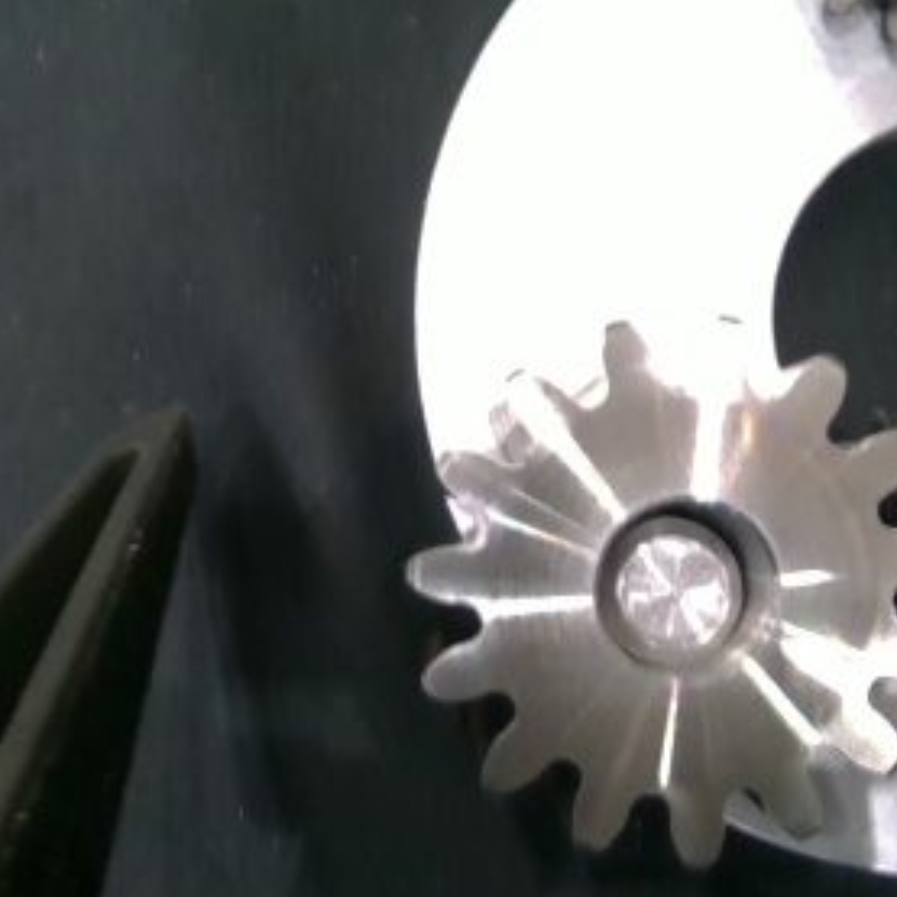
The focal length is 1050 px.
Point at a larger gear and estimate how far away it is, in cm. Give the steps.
Location: (678, 568)
Endpoints: (606, 843), (756, 350)
Apparent span = √((756 - 606)² + (843 - 350)²) = 515 px
Actual span ≈ 4.8 cm
Depth = focal length · actual span / apparent span = 1050 · 4.8 / 515 = 9.8 cm
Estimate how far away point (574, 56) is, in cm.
13.3
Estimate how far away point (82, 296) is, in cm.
13.7
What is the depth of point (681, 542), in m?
0.098
